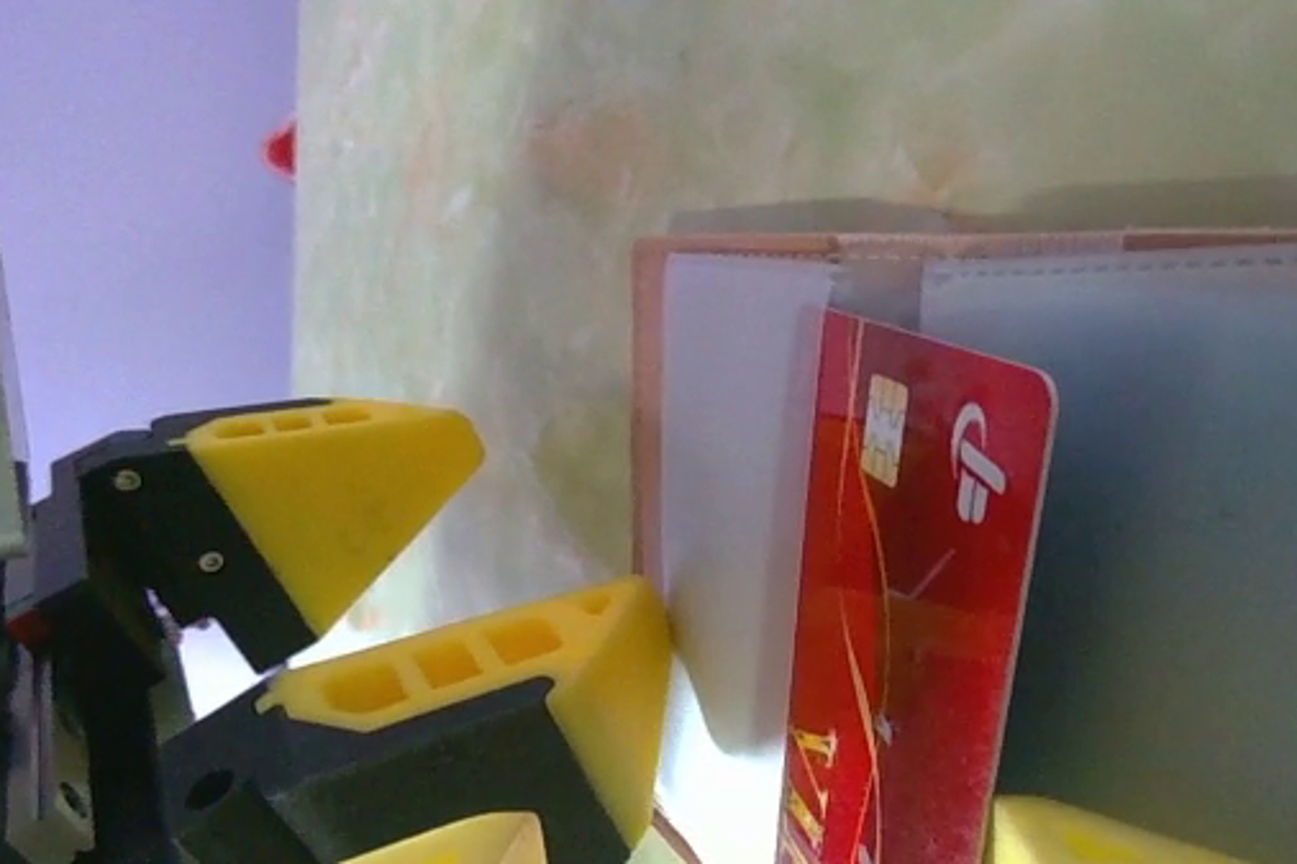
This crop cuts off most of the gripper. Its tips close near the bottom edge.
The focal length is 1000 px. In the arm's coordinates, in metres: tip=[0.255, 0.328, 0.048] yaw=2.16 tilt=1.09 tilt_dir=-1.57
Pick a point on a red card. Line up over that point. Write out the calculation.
Red card: at (931, 432)
Where the gripper would land: (905, 820)
Error right in the picture ~ 0.007 m
Error up in the picture ~ 0.039 m
Picture right, in the arm's axes = (cos(yaw), sin(yaw)) = (cos(2.16), sin(2.16)) = (-0.556, 0.831)
Picture up, in the arm's axes = (-sin(yaw), cos(yaw)) = (-0.831, -0.556)
Move = error right * picture right + error up * picture up = 0.007 * (-0.556, 0.831) + 0.039 * (-0.831, -0.556) = (-0.036, -0.016) m
Target = tip + move = (0.255, 0.328) + (-0.036, -0.016) = (0.219, 0.312) m
Distance to move = sqrt((-0.036)**2 + (-0.016)**2) = 0.039 m
Lined up to begin with (within 0.02 m)? 0.039 >= 0.02, so no
